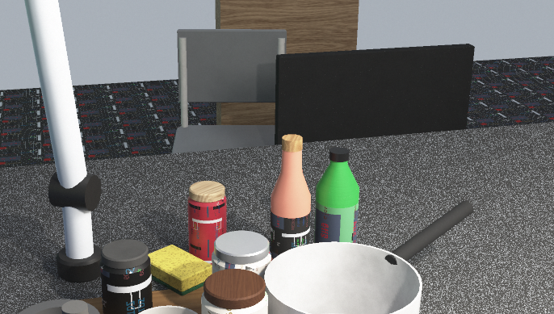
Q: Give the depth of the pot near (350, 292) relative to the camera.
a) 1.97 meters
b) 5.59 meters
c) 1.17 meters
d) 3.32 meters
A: c) 1.17 meters
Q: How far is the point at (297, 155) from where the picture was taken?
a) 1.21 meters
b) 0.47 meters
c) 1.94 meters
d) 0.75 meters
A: a) 1.21 meters
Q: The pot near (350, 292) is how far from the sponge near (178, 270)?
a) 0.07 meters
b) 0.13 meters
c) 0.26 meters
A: c) 0.26 meters
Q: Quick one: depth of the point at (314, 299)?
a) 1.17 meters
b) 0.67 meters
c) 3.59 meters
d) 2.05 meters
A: a) 1.17 meters
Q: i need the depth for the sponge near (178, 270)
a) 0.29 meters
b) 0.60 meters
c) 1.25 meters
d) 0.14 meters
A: c) 1.25 meters
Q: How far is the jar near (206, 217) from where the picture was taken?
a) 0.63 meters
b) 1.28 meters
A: b) 1.28 meters
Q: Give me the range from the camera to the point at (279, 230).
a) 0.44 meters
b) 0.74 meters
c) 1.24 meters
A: c) 1.24 meters
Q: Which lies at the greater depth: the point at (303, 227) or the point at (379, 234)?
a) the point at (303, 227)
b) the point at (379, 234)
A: b) the point at (379, 234)
